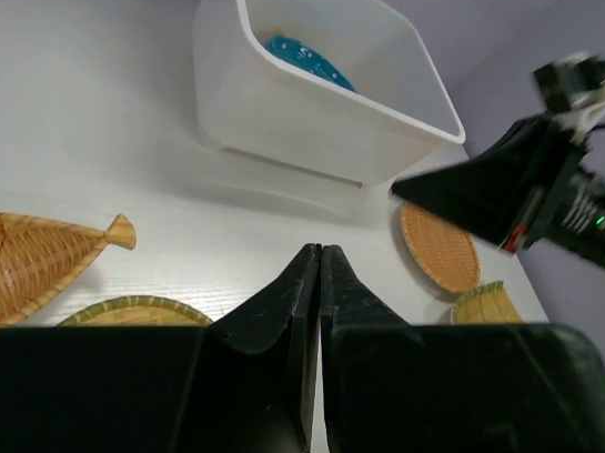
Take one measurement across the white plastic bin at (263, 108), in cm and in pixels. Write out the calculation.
Physical span: about 36.2 cm
Edge pixels: (194, 25), (446, 93)
Span in pixels = sqrt((446 - 194)^2 + (93 - 25)^2) = 261 px
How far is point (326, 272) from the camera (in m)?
0.112
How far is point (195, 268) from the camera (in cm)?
42.5
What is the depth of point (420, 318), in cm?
59.6
